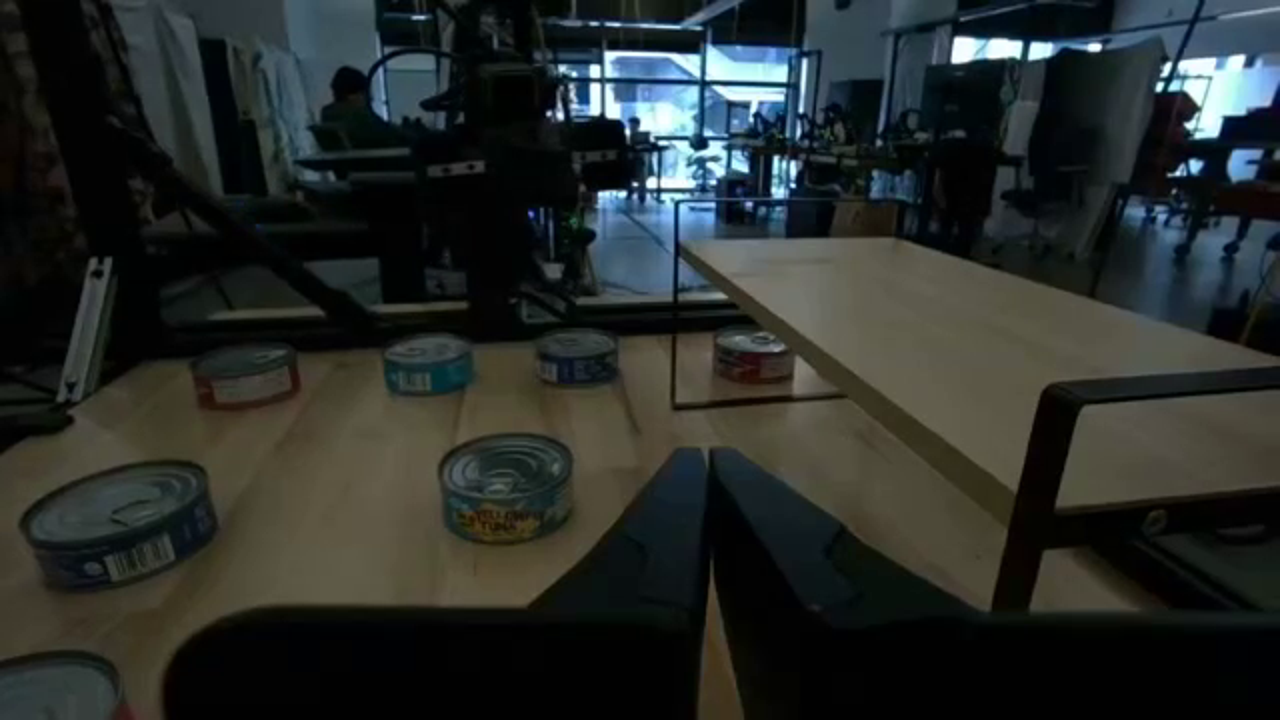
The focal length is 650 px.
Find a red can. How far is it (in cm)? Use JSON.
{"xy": [55, 683], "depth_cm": 23.9}
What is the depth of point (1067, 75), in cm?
315.9
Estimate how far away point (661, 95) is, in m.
3.810
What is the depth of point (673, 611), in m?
0.057
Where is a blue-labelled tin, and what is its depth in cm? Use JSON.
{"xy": [123, 523], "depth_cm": 34.8}
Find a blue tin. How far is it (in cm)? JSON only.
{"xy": [575, 351], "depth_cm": 61.6}
